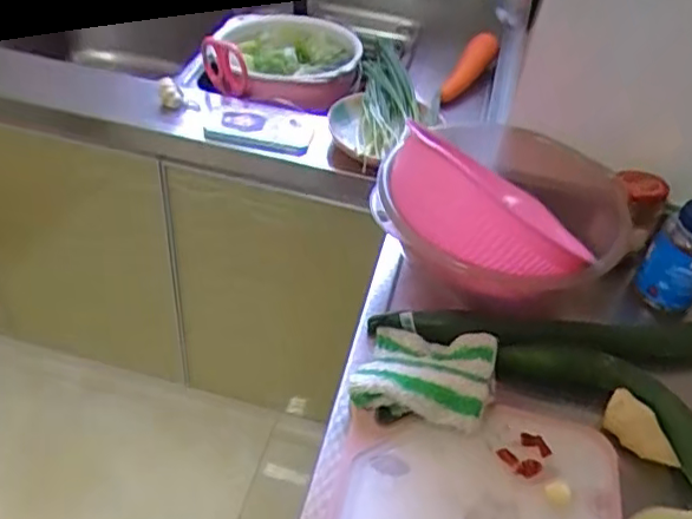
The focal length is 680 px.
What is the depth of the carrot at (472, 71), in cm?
108.2
